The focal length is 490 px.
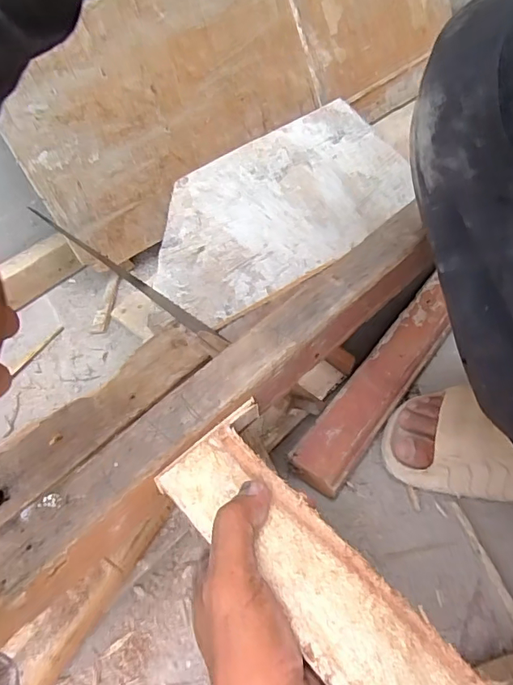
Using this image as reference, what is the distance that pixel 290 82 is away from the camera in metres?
0.81

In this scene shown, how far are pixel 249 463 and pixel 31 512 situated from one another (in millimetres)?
139

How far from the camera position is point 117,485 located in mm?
312

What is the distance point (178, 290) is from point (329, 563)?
47.3cm

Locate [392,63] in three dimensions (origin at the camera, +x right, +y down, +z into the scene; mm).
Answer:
(248, -509, 898)

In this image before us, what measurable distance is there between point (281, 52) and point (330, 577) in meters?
0.79

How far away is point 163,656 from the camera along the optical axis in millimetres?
463

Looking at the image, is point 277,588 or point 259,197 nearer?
point 277,588

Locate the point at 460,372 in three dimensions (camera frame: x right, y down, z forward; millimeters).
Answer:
(275, 40, 661)

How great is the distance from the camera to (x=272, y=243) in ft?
2.36

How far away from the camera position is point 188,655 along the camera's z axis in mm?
462

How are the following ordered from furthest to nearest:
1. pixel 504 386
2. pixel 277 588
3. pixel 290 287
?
pixel 290 287 → pixel 504 386 → pixel 277 588

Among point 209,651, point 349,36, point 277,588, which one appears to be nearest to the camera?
point 209,651

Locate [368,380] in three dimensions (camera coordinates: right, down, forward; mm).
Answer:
(132, 44, 578)

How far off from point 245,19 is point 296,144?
0.19 meters

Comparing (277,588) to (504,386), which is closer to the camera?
(277,588)

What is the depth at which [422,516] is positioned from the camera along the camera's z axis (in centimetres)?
52.7

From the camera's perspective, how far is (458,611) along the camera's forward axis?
47.7 cm

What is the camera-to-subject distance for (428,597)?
0.49 metres

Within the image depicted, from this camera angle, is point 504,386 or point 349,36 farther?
point 349,36

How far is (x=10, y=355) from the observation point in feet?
2.33

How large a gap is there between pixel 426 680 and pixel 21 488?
1.301ft

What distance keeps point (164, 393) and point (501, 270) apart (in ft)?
1.13
